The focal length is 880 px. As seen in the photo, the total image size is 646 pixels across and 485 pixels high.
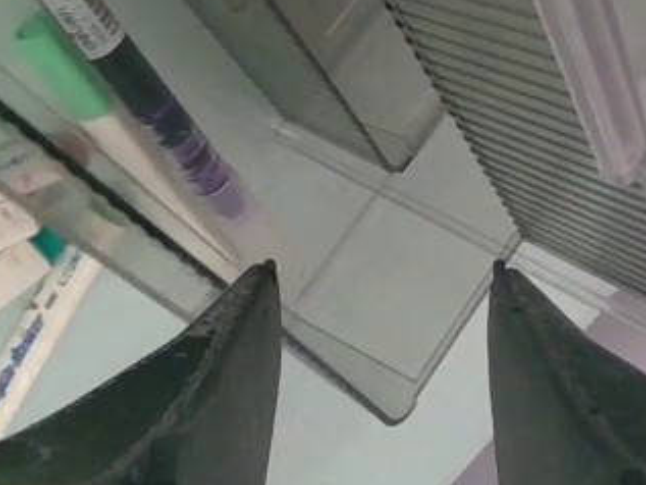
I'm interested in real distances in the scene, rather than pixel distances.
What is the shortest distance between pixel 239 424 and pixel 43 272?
0.173m

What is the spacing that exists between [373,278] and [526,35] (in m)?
0.135

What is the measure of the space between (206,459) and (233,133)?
221 millimetres

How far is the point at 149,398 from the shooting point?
9.1cm

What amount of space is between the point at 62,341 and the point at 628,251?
0.584 ft

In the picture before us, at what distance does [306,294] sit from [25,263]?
7.9cm

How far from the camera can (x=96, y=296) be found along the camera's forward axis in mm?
284

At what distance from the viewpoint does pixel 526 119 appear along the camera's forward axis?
6.18 inches

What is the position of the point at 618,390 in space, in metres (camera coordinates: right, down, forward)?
(0.030, 0.015, 0.089)

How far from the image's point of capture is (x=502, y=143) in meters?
0.177

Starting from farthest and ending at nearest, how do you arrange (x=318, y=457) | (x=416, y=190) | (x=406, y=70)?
(x=318, y=457) > (x=416, y=190) > (x=406, y=70)

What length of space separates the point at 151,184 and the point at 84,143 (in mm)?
25

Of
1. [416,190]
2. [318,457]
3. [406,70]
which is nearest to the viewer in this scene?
[406,70]

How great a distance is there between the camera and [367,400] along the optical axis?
22.8cm

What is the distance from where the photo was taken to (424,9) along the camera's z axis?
14.6 centimetres

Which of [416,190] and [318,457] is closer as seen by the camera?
[416,190]

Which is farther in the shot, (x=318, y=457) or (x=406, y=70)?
(x=318, y=457)

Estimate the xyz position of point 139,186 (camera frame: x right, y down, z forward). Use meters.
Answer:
(-0.054, -0.017, 0.266)

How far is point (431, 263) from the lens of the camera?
253 mm

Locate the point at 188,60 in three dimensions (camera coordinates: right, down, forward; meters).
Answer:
(-0.040, -0.056, 0.268)

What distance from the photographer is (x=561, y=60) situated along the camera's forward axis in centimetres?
11.5

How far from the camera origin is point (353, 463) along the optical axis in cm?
43.8
